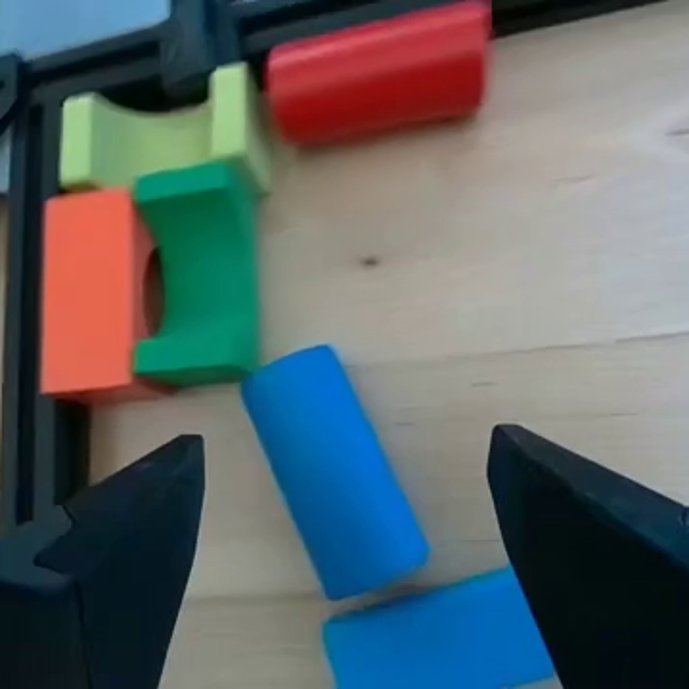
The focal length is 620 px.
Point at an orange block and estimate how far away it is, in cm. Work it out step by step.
Location: (88, 288)
Edges: (97, 190), (97, 395)
Apparent size = 395 - 190 = 205 px
Actual size ≈ 6.4 cm
Distance = focal length * actual size / apparent size = 620 * 6.4 / 205 = 19.4 cm
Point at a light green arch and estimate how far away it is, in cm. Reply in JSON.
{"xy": [159, 133], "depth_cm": 19.9}
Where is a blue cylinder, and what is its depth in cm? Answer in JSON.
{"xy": [333, 469], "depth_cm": 16.1}
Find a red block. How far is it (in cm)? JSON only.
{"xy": [377, 69], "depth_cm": 17.9}
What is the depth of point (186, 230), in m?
0.196
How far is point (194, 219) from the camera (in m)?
0.192
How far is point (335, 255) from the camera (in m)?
0.200
